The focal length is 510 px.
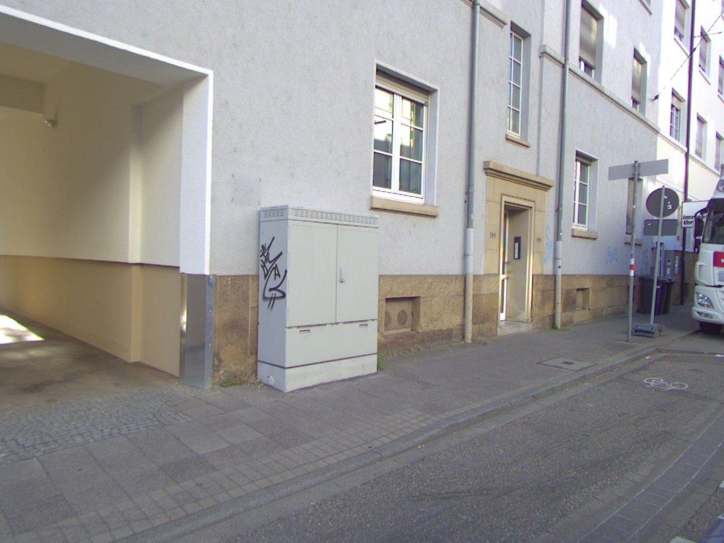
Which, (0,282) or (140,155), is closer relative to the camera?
(140,155)

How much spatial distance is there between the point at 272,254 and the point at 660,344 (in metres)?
7.40

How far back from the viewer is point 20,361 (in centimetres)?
583

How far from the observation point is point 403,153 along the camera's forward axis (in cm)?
749

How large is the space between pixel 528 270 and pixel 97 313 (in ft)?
25.7

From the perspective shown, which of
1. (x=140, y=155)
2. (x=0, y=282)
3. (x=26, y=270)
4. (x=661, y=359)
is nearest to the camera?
(x=140, y=155)

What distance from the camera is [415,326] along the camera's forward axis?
7695mm

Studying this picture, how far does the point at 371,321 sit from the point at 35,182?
714 cm

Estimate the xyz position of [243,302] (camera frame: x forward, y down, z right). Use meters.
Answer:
(5.31, 0.31, -1.26)

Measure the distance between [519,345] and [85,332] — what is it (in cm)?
672

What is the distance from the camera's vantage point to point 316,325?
5343 mm

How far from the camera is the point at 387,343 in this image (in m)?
7.03

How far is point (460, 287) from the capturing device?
27.3 ft

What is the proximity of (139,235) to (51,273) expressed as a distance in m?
3.75

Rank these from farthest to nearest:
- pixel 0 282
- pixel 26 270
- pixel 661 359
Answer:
pixel 0 282
pixel 26 270
pixel 661 359

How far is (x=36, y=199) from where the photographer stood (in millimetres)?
8964

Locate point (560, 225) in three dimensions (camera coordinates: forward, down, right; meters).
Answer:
(11.04, -0.94, 4.22)

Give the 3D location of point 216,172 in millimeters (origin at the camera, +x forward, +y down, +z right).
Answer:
(5030, -963, -1474)

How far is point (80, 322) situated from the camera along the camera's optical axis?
7.50 meters

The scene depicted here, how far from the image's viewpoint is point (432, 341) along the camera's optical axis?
7.82m

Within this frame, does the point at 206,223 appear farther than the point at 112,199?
No

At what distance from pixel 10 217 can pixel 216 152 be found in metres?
8.15

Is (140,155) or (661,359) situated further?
(661,359)
